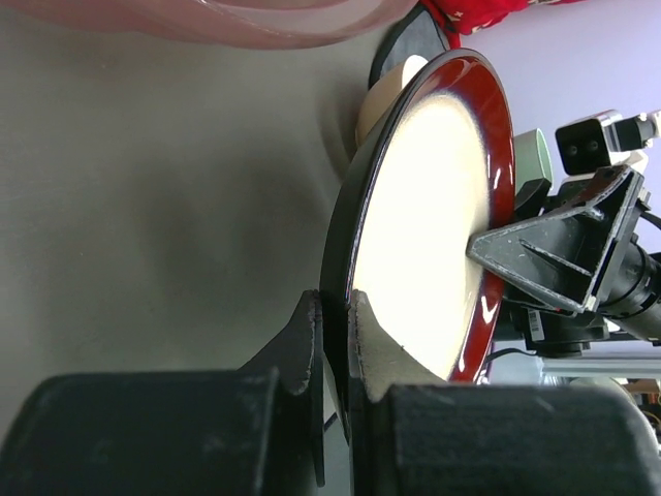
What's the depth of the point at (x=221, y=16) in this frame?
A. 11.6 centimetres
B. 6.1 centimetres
A
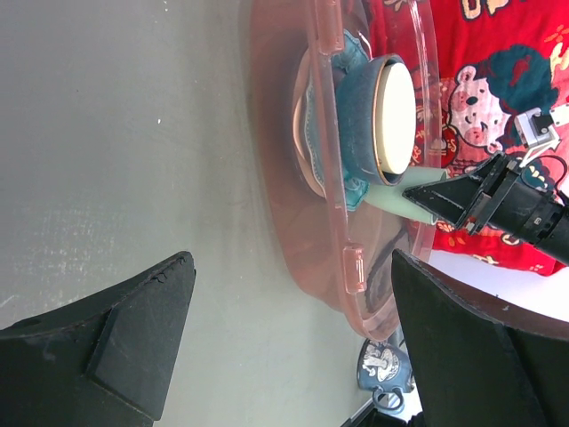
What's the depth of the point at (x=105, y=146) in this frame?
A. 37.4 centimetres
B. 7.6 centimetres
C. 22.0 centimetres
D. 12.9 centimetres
C
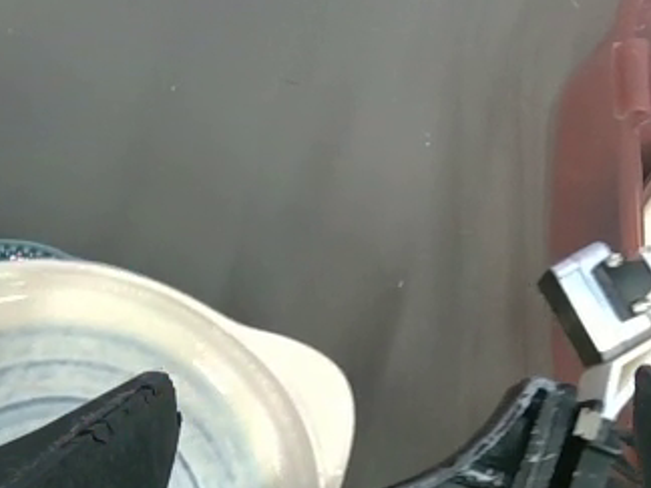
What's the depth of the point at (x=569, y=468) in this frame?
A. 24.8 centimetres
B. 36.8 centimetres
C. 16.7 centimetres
A
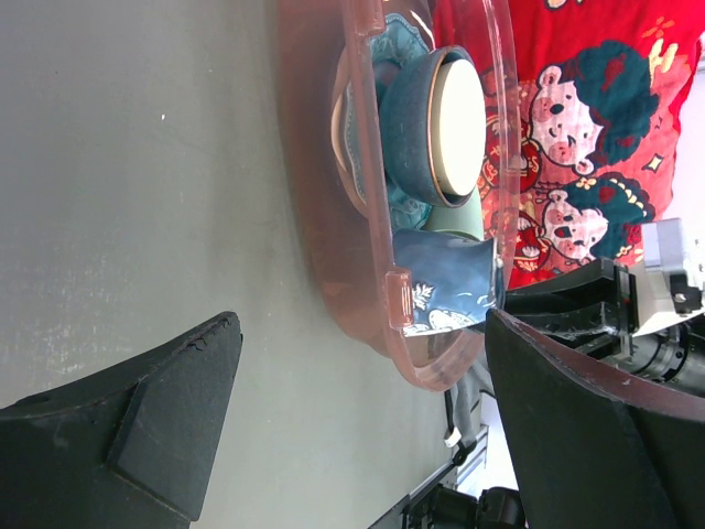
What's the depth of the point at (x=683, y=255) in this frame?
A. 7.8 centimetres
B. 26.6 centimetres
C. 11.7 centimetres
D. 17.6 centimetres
B
